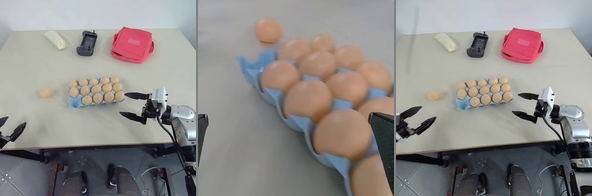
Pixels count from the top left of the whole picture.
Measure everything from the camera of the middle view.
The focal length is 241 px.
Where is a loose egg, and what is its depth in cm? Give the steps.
Location: (268, 30)
Edge pixels: (254, 31), (283, 31)
Size in the image = 283 - 254 = 29 px
Physical size ≈ 5.0 cm
Depth = focal length · physical size / size in the image = 241 · 5.0 / 29 = 41.6 cm
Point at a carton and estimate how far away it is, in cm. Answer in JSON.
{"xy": [272, 97], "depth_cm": 23.0}
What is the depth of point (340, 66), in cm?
28.9
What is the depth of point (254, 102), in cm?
27.6
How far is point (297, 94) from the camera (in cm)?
21.5
